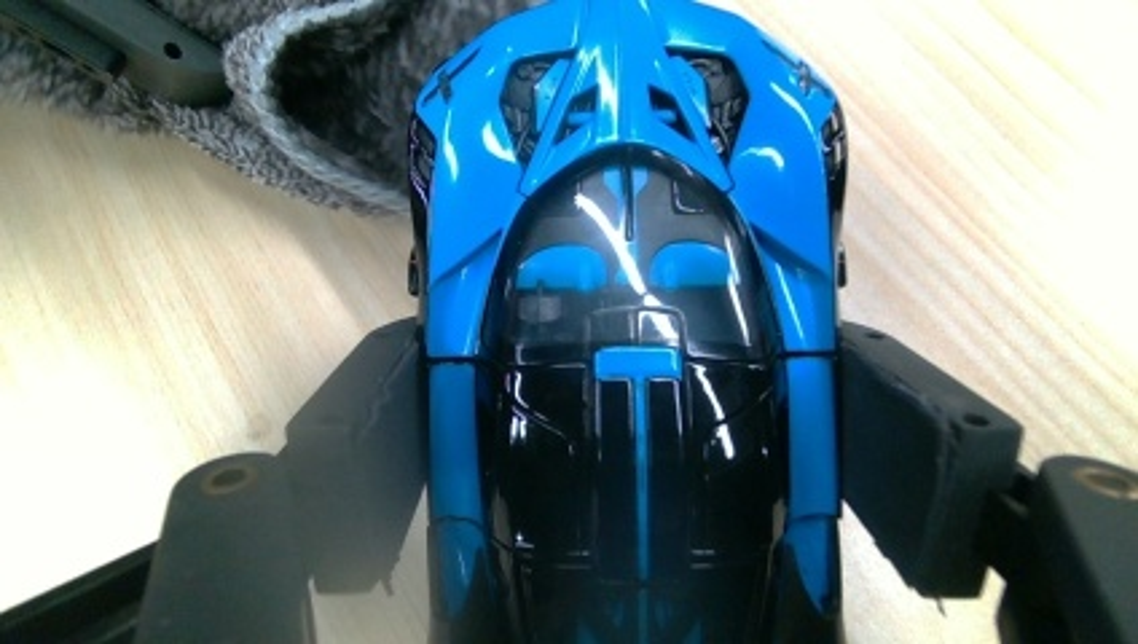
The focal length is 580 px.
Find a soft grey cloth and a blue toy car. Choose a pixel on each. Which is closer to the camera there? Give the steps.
Soft grey cloth: pixel (328, 60), depth ≈ 13.4 cm
Blue toy car: pixel (629, 135), depth ≈ 7.9 cm
Depths: 7.9 < 13.4
Closer to the camera: blue toy car
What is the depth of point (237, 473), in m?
0.06
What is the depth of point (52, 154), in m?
0.16
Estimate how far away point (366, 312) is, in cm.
14.1
